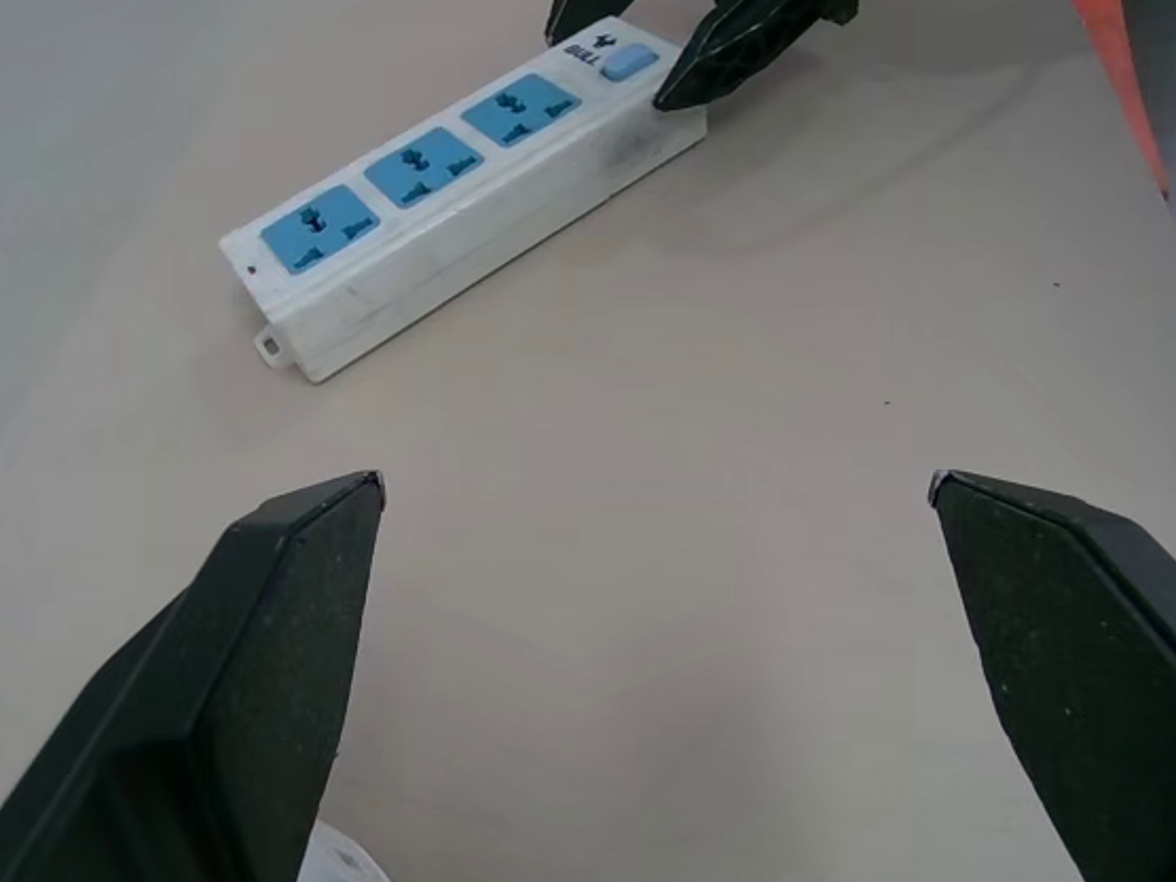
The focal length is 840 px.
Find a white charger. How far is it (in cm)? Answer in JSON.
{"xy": [419, 218], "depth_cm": 26.3}
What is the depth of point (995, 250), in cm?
24.8
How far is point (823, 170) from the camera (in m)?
0.284
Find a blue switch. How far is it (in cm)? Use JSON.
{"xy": [635, 56], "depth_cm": 28.8}
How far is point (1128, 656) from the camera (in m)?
0.067
